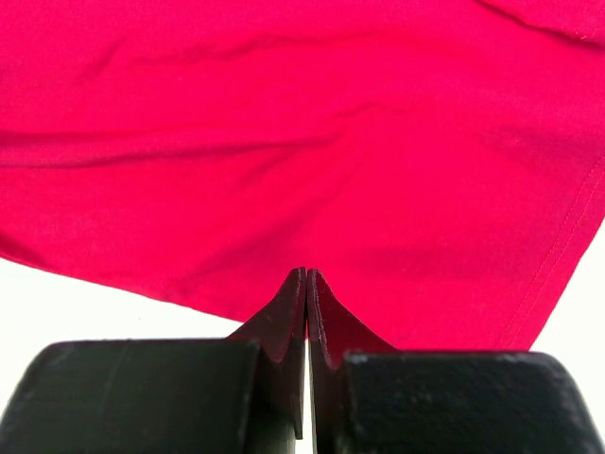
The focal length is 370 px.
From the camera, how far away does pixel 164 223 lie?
203 millimetres

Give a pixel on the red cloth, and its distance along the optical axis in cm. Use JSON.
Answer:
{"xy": [312, 123], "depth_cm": 19.0}

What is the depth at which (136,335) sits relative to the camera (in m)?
0.223

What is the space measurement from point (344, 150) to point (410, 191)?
0.137ft

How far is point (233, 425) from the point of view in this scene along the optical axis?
31mm

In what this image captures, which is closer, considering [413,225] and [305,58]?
[305,58]

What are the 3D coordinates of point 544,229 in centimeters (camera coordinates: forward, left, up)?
(20.2, -12.9, 0.2)

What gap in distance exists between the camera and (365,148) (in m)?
0.193

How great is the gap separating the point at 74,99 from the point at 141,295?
110 millimetres

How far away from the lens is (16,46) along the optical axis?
18.0 centimetres

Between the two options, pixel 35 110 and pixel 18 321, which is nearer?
pixel 35 110

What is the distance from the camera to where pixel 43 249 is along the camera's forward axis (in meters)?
0.207

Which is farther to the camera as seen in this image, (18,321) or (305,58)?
(18,321)

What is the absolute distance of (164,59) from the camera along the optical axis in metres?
0.182

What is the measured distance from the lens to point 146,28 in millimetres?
179

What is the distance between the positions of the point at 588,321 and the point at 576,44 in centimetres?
15.2

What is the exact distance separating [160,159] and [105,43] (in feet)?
0.196

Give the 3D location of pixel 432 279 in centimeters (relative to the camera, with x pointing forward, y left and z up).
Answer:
(21.1, -6.9, -2.6)
